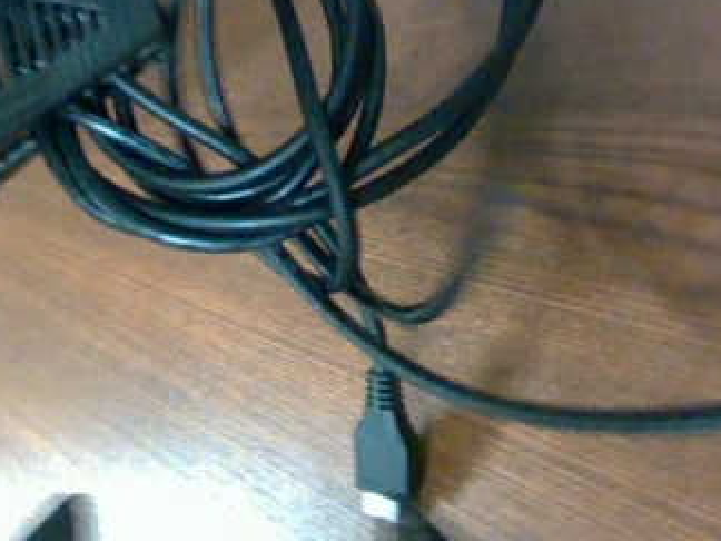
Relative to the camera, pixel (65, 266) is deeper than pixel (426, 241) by 15.7 cm.
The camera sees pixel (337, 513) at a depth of 25.9 cm.
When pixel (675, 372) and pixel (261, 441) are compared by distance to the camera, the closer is pixel (675, 372).
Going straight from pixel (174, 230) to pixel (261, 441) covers 12.5 cm.
